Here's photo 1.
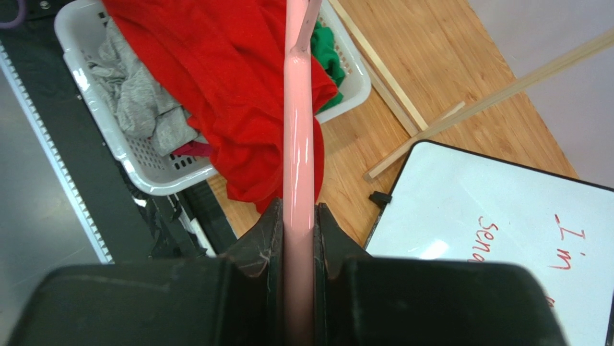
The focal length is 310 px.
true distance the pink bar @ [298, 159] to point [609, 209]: 515 mm
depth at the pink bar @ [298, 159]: 116 mm
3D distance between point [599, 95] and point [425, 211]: 442 mm
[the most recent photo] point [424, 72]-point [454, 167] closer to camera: point [454, 167]
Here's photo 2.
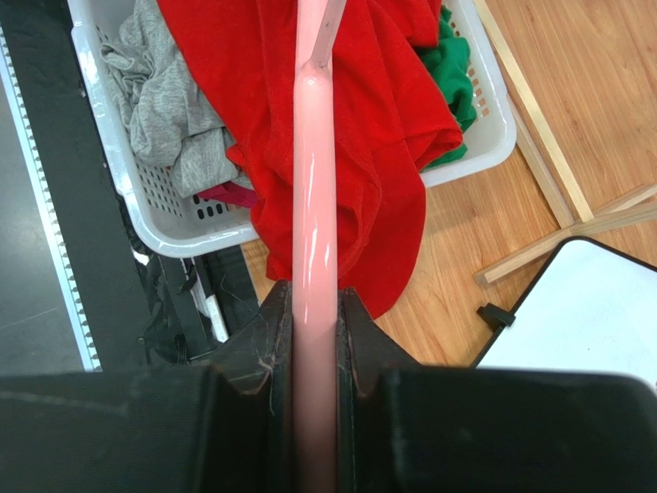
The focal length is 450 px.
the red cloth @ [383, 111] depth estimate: 350 mm
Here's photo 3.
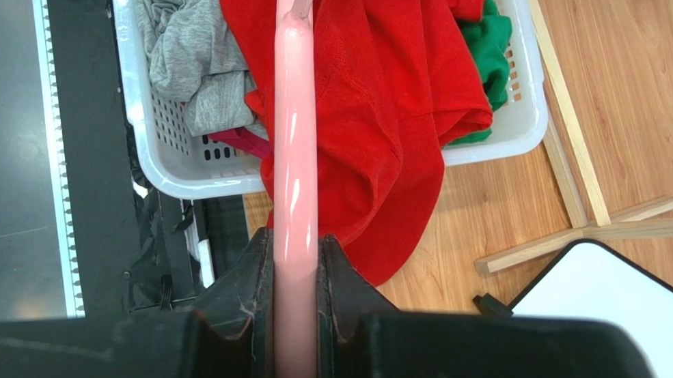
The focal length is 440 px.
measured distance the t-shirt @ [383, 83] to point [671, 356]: 358 mm
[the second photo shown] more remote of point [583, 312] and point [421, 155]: point [583, 312]
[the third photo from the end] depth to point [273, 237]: 96 mm
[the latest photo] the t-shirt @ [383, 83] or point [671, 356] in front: the t-shirt @ [383, 83]
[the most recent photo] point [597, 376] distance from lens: 33 mm
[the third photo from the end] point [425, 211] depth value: 483 mm
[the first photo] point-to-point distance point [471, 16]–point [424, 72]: 220 mm
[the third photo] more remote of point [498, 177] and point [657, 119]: point [657, 119]
